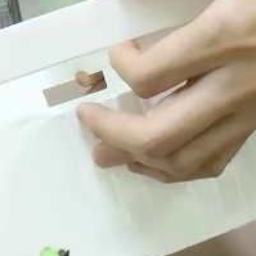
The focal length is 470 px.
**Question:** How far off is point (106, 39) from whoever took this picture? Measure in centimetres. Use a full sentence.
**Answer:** Point (106, 39) lies at roughly 23.7 centimetres from the camera.

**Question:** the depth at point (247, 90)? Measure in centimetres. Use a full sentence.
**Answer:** The distance from the camera to point (247, 90) is 19.9 centimetres.

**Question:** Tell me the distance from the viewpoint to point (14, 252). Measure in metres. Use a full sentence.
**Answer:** Point (14, 252) has a depth from the camera of 0.267 metres.

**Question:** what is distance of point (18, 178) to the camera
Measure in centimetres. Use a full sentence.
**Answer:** Relative to the camera, point (18, 178) sits at a depth of 25.8 centimetres.

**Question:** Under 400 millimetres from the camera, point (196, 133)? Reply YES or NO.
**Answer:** YES.

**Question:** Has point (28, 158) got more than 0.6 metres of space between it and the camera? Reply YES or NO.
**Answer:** NO.

